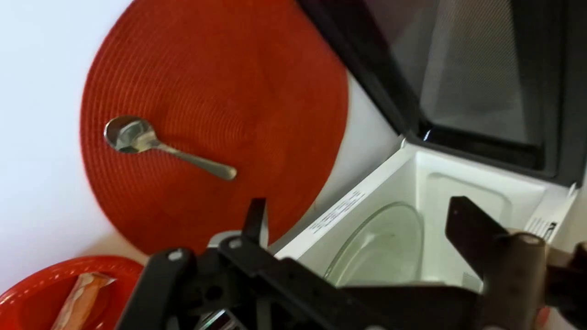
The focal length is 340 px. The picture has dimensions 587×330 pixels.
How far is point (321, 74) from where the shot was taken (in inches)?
18.43

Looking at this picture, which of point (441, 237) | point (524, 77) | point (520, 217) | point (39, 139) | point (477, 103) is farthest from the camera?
point (441, 237)

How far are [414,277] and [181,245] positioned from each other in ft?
1.950

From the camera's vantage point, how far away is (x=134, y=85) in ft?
1.003

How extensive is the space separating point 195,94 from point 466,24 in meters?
0.290

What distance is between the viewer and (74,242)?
314mm

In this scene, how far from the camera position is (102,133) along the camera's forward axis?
302 mm

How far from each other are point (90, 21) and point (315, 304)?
0.297 metres

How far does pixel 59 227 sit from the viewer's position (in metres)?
0.302

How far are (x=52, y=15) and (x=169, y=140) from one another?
0.451 ft

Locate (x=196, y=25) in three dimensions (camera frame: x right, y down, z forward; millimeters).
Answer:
(-97, -138, 328)

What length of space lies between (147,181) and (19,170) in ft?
0.336

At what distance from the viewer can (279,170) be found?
1.550 feet

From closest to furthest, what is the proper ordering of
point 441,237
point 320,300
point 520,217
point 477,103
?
point 320,300
point 477,103
point 520,217
point 441,237

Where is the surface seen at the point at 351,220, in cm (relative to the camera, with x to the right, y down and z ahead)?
(9.0, 8.4, 53.9)

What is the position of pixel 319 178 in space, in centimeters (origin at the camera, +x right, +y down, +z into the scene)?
(3.8, 1.8, 54.1)

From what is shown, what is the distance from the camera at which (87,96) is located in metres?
0.286

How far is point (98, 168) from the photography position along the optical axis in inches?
12.14

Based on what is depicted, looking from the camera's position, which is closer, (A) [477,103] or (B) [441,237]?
(A) [477,103]

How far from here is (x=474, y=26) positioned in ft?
1.124

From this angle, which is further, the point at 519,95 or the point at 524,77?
the point at 519,95

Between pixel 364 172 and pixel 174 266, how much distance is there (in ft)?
1.801

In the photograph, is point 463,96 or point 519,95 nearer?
point 519,95
